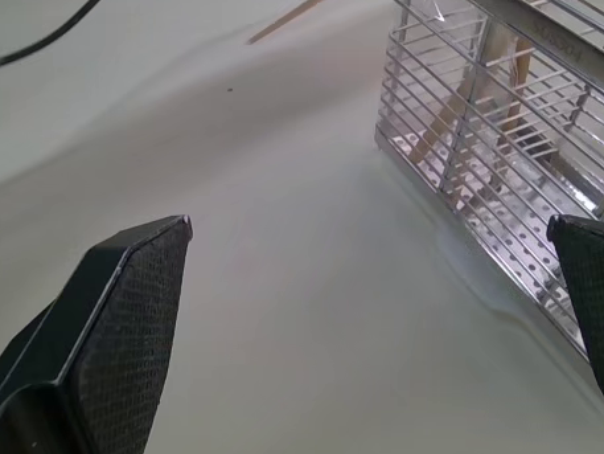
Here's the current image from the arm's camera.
Estimate the camera's range to the surface at (x=66, y=185). (in millimetres) No need to be exact.
310 mm
What is the distance between the camera and the surface at (x=498, y=272), in millimetres? No need to be exact.
275 mm
Distance of the surface at (x=398, y=200) from the lens, in millimetres? No need to be exact.
307 mm
What is the direct line distance between the surface at (x=498, y=272) and the surface at (x=520, y=302), in millimetres? No need to be exact.
18 mm
